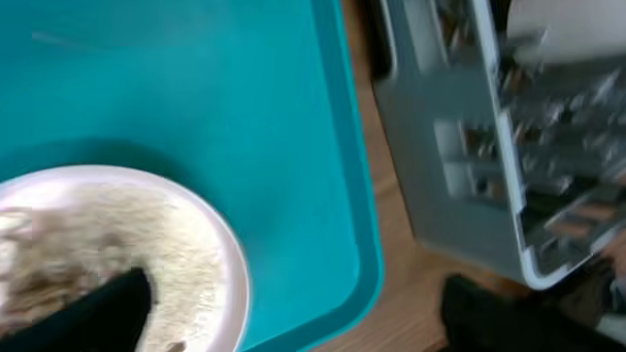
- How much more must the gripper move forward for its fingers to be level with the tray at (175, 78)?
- 147 mm.
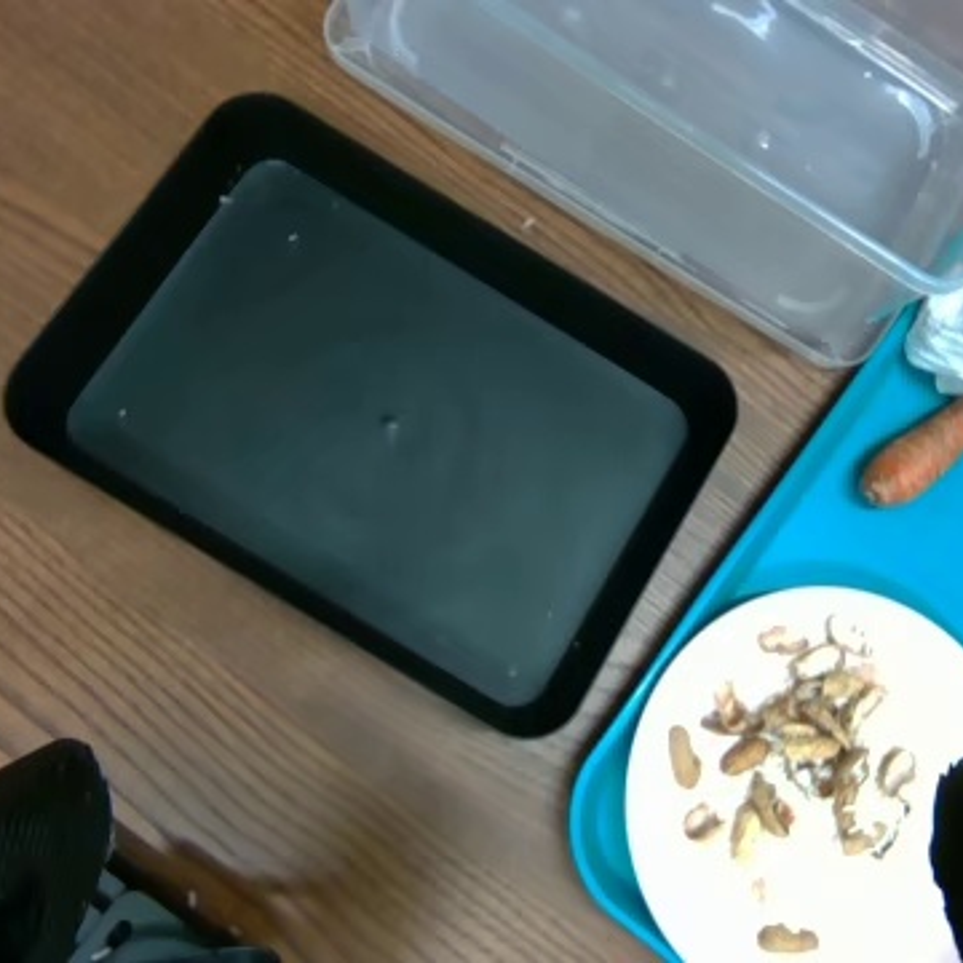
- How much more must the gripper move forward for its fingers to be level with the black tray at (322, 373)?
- 310 mm.
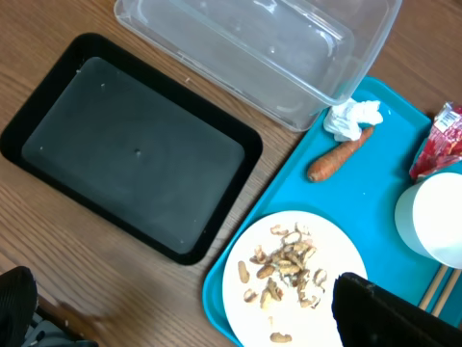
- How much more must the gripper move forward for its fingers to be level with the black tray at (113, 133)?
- 310 mm.
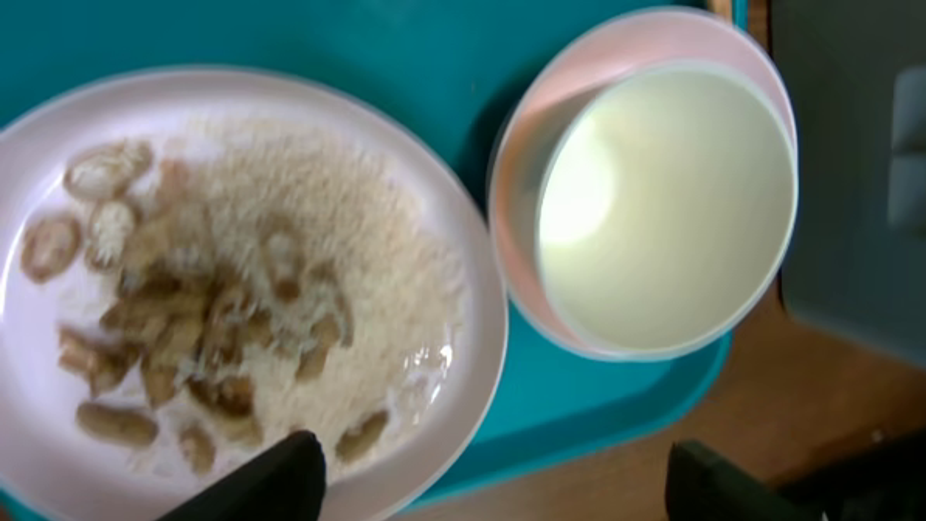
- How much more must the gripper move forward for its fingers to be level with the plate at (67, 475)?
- 63 mm.
